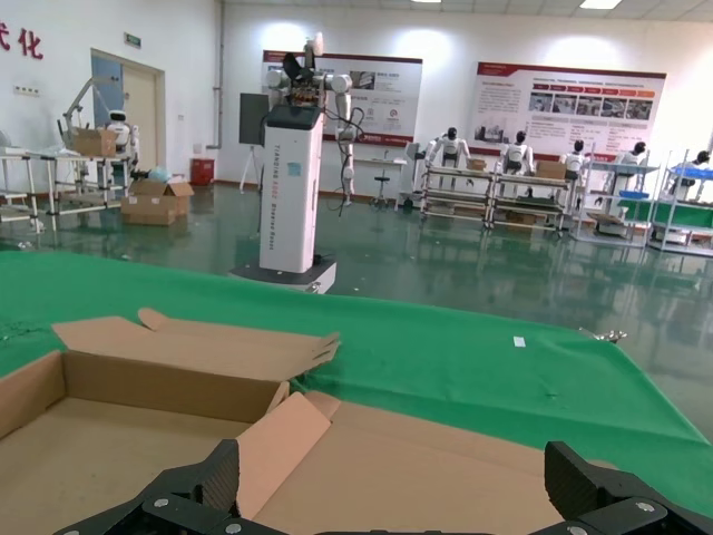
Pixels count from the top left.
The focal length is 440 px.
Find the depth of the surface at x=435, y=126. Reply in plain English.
The surface at x=435, y=126 sits about 20.8 feet away.
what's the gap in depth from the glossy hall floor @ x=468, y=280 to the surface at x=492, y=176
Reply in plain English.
Roughly 6.3 feet.
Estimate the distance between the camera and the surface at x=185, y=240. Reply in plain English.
Somewhere near 13.7 feet.
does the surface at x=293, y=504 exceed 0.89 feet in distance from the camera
Yes.
